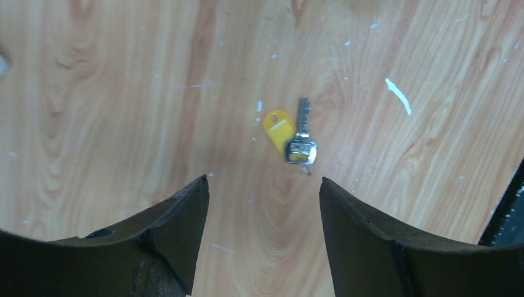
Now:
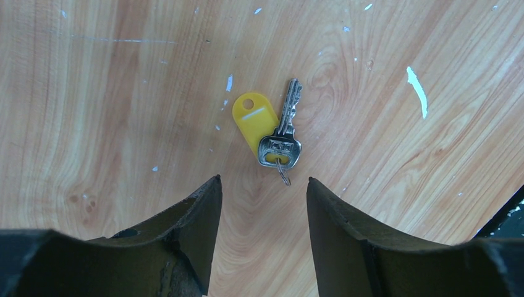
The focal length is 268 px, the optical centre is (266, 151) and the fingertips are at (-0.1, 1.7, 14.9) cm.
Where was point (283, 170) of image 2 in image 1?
[305, 166]
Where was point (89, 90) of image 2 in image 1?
[169, 121]
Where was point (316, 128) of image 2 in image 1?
[326, 131]
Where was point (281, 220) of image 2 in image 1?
[309, 212]
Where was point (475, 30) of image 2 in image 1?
[430, 46]
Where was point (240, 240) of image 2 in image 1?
[278, 232]
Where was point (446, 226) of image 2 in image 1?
[458, 209]
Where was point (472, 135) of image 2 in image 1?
[455, 125]
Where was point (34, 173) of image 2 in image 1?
[131, 184]
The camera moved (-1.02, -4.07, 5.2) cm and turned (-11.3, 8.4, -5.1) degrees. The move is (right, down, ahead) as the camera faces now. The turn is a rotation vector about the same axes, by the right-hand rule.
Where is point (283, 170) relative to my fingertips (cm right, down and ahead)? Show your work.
Match in image 1: (305, 166)
Lens distortion: small
Without the rotation = (305, 166) rotated by (11.3, -8.4, 5.1) degrees = (266, 115)
Parallax in y = 115 - 170 = -55 px
Pixels from centre = 115 - 151 = -36 px
Depth = (focal length · move down - pixels from centre · move ahead) / parallax = (268 · (-4.07) - (-36) · 5.2) / (-55) = (-1090.76 - (-187.2)) / (-55) = -903.56 / (-55) = 16.4 cm
Right of the camera = (x - centre x) · depth / focal length = (283 - 266) · 16.4 / 268 = 1.0 cm
Down from the camera = (y - centre y) · depth / focal length = (170 - 151) · 16.4 / 268 = 1.2 cm
Offset = (right, down, depth) - fingertips = (1.0, 1.2, 16.4) - (-0.1, 1.7, 14.9) = (1.1, -0.5, 1.5) cm
If I closed now, would that point be between the fingertips? maybe
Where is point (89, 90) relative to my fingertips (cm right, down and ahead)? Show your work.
Match in image 1: (169, 121)
Lens distortion: small
Without the rotation = (169, 121) rotated by (11.3, -8.4, 5.1) degrees = (122, 50)
Parallax in y = 50 - 90 = -40 px
Pixels from centre = 50 - 151 = -101 px
Depth = (focal length · move down - pixels from centre · move ahead) / parallax = (268 · (-4.07) - (-101) · 5.2) / (-40) = (-1090.76 - (-525.2)) / (-40) = -565.56 / (-40) = 14.1 cm
Right of the camera = (x - centre x) · depth / focal length = (89 - 266) · 14.1 / 268 = -9.3 cm
Down from the camera = (y - centre y) · depth / focal length = (90 - 151) · 14.1 / 268 = -3.2 cm
Offset = (right, down, depth) - fingertips = (-9.3, -3.2, 14.1) - (-0.1, 1.7, 14.9) = (-9.2, -4.9, -0.8) cm
If I closed now, would that point be between the fingertips? no
